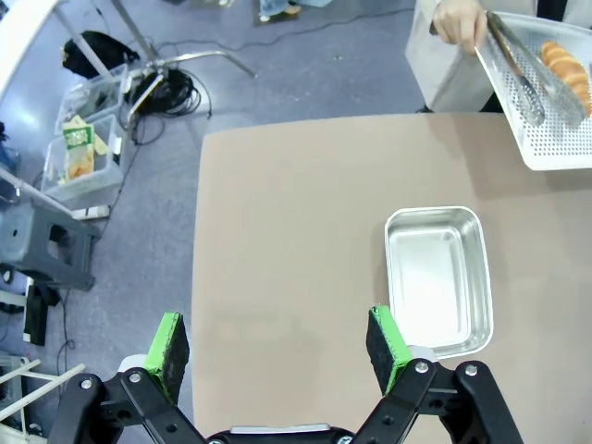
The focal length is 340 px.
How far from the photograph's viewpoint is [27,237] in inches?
42.27

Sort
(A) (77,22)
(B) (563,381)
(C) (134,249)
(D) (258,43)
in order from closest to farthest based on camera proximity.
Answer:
(B) (563,381)
(C) (134,249)
(D) (258,43)
(A) (77,22)

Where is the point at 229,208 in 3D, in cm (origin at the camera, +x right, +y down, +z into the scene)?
(-9.8, -2.6, 49.0)

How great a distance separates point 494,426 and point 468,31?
1.544ft

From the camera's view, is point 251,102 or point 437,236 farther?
point 251,102

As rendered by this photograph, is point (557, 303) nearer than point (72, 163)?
Yes

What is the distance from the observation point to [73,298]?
1463 millimetres

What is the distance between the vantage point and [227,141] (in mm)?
527

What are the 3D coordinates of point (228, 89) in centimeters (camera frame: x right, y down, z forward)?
(-37.0, -74.6, 170.4)

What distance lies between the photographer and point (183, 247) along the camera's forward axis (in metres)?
1.421

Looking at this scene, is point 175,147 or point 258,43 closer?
point 175,147

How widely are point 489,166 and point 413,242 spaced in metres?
0.181

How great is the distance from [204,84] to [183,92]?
130 millimetres

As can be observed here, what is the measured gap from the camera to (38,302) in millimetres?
1418

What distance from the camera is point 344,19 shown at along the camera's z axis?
1.775 metres

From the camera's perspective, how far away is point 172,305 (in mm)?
1349

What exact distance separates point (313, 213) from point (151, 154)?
4.733 ft

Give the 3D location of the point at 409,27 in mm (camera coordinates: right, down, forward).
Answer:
(681, -1197, 1699)

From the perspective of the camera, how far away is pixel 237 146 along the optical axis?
52.2cm

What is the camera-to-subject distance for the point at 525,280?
1.309ft

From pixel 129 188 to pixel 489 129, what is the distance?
1615mm

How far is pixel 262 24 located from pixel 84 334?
6.730ft

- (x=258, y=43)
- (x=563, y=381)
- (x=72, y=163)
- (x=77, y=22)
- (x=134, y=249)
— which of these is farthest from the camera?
(x=77, y=22)
